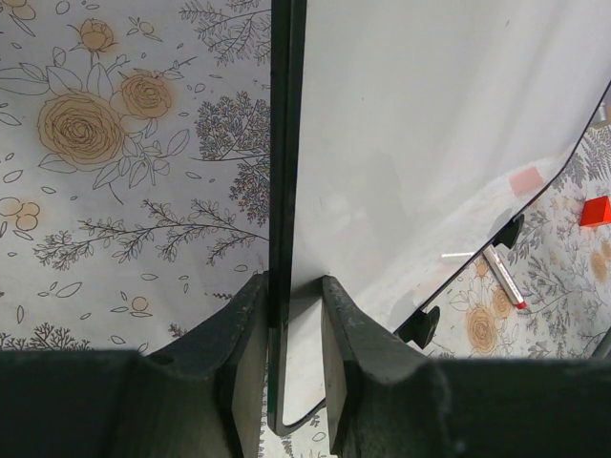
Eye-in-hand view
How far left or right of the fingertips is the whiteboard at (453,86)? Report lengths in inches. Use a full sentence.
Laterally, the whiteboard at (453,86) lies away from the gripper tips by 2.3 in right.
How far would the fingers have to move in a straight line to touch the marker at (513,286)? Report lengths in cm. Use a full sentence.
The gap from the gripper tips to the marker at (513,286) is around 29.9 cm.
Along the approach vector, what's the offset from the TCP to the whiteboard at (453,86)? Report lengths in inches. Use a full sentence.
The approach-axis offset between the TCP and the whiteboard at (453,86) is 2.2 in.
